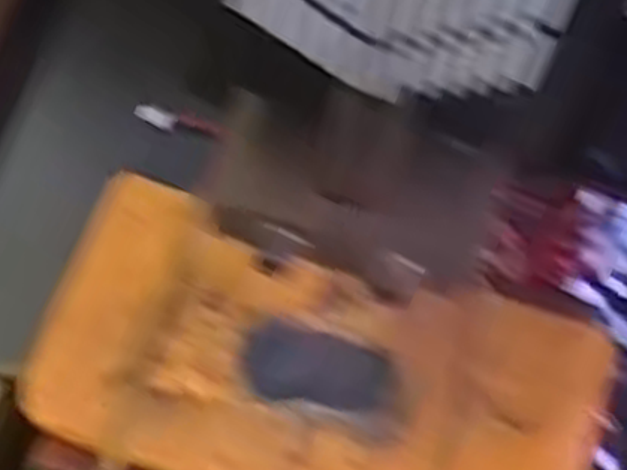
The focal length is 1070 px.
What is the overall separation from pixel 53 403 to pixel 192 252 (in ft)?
0.195

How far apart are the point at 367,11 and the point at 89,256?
163mm

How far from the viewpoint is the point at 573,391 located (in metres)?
0.298

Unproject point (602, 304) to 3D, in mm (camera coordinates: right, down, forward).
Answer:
(108, 27, 409)

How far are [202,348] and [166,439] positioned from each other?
1.10 inches

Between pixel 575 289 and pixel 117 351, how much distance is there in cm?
18.8

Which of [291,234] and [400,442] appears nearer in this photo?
[291,234]

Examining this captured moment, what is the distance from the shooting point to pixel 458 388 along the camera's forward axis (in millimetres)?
296

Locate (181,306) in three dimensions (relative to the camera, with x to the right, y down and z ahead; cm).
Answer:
(-3.8, 2.0, 30.4)

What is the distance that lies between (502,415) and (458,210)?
0.312 feet

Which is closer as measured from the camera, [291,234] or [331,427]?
[291,234]

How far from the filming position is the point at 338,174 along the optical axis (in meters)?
0.211

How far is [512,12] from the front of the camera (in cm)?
16.6

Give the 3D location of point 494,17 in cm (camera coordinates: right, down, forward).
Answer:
(2.7, -3.3, 16.7)

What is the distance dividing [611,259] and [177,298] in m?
0.189

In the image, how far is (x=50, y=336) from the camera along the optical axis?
0.993 feet

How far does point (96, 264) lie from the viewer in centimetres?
31.0

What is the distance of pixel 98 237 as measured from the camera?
0.313m

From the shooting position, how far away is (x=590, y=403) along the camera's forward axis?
11.72 inches

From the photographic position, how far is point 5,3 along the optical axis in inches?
17.15

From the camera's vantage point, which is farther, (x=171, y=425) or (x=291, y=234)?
(x=171, y=425)
